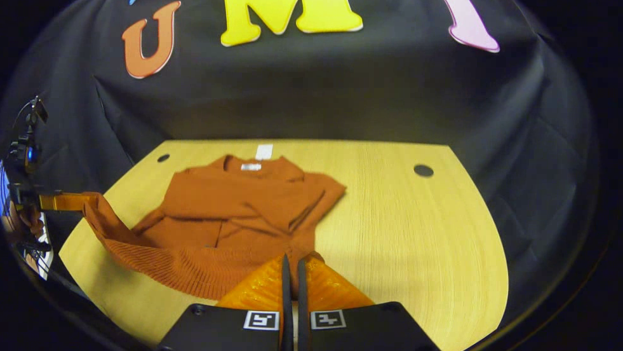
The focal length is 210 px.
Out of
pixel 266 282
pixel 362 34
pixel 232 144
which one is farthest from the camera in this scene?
pixel 232 144

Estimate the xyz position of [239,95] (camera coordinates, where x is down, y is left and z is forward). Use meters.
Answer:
(-0.259, 0.200, 0.506)

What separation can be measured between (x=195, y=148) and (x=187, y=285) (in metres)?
0.566

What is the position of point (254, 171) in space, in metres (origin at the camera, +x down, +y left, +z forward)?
(-0.011, 0.141, 0.487)

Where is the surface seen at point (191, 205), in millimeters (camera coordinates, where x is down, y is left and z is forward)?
(73, 245, 359)

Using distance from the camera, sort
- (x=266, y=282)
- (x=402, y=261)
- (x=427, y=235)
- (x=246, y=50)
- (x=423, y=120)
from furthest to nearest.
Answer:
(x=423, y=120), (x=246, y=50), (x=427, y=235), (x=402, y=261), (x=266, y=282)

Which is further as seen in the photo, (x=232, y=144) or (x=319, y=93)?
(x=232, y=144)

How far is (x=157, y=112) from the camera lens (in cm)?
56.1

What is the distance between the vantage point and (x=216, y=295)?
0.215 m

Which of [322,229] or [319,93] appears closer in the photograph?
[322,229]

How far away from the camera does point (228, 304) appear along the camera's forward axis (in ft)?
0.245

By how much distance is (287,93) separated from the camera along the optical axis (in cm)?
49.4

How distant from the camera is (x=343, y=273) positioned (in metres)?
0.269

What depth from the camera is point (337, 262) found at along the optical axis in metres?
0.286

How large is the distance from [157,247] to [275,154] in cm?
41.0

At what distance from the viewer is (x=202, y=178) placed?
1.466ft

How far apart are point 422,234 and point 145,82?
0.923 meters

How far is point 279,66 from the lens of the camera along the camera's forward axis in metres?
0.431

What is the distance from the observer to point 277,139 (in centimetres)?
63.8

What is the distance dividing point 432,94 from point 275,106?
43.7 centimetres

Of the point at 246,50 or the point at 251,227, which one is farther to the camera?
the point at 246,50

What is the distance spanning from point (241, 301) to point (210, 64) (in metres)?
0.600

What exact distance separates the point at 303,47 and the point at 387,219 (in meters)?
0.461
